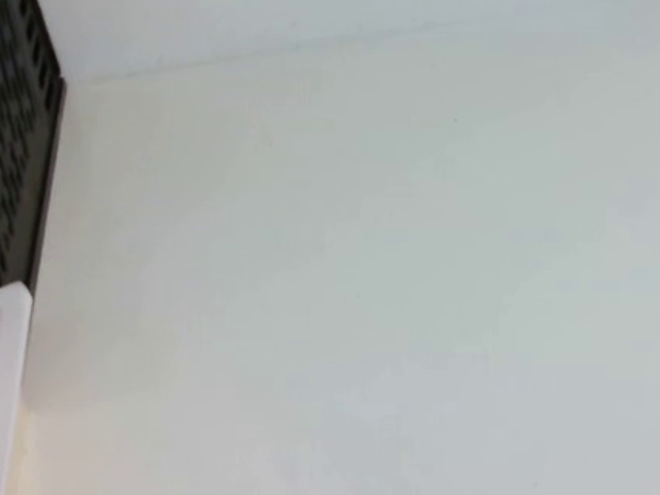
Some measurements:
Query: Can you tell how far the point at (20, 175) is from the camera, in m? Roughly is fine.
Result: 0.43 m
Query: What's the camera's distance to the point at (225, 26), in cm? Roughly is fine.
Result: 56 cm
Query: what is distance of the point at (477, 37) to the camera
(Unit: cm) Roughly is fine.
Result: 56 cm
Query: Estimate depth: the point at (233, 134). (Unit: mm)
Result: 499 mm
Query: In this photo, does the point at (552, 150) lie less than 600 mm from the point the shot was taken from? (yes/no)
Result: yes
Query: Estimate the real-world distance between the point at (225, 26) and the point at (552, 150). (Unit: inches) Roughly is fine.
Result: 9 in
